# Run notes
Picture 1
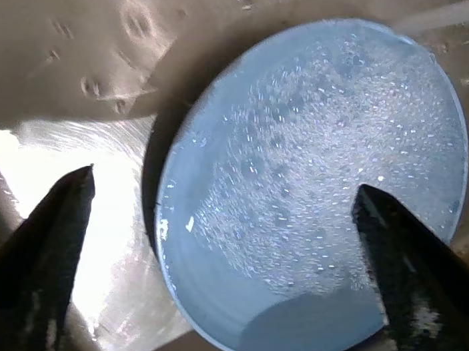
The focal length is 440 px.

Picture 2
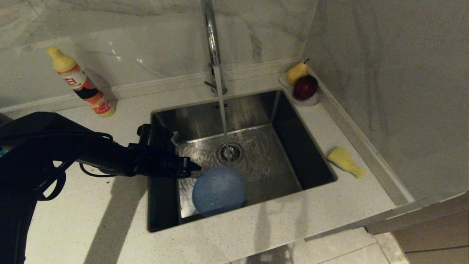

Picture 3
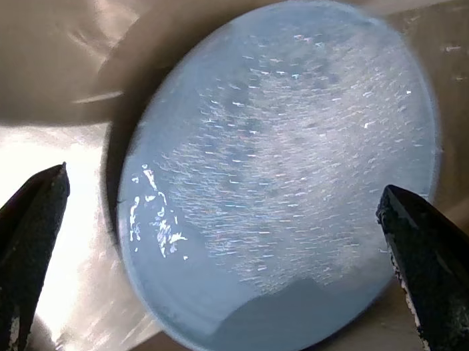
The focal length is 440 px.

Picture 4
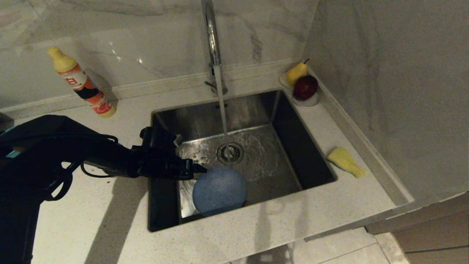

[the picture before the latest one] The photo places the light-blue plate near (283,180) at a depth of 25 centimetres.
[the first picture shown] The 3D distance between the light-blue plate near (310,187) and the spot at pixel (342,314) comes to 9 centimetres.
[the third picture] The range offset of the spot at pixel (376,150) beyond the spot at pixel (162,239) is 5 centimetres.
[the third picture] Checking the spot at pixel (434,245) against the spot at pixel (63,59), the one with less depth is the spot at pixel (434,245).
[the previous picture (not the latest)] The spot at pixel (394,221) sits 11 centimetres from the camera.
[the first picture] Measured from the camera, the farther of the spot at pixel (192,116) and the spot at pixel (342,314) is the spot at pixel (342,314).
